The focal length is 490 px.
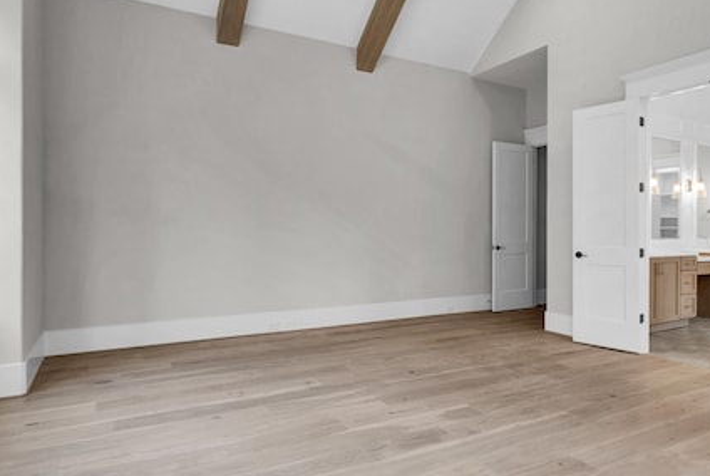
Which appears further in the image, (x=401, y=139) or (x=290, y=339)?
(x=401, y=139)

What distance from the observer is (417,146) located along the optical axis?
20.1ft

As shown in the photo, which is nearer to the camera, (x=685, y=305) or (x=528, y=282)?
(x=685, y=305)

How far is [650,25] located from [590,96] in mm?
744

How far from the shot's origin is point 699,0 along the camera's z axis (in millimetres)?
4081

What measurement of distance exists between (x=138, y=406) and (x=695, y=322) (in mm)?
6274

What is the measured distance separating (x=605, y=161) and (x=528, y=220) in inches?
95.2

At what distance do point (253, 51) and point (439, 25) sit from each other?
7.33ft

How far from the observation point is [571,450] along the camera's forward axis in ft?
8.17

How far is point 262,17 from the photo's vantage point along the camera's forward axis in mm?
4987

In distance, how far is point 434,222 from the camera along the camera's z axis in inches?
248

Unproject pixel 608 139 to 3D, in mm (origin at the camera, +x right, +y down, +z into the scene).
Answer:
(2332, -910, 4611)

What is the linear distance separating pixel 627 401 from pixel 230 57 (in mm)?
4509

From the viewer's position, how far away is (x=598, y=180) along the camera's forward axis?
4700mm

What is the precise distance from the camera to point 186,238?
15.5ft

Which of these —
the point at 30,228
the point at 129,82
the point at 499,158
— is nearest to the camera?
the point at 30,228

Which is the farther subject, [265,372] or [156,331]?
[156,331]

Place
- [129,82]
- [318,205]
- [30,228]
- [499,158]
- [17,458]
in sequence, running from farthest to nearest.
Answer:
[499,158], [318,205], [129,82], [30,228], [17,458]

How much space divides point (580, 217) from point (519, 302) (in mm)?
2309

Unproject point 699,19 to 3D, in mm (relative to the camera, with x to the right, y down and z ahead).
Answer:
(2791, -1784, 4086)

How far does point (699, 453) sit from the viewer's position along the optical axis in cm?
249

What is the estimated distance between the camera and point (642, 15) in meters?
4.47

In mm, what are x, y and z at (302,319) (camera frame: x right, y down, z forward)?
(-592, 890, 5342)
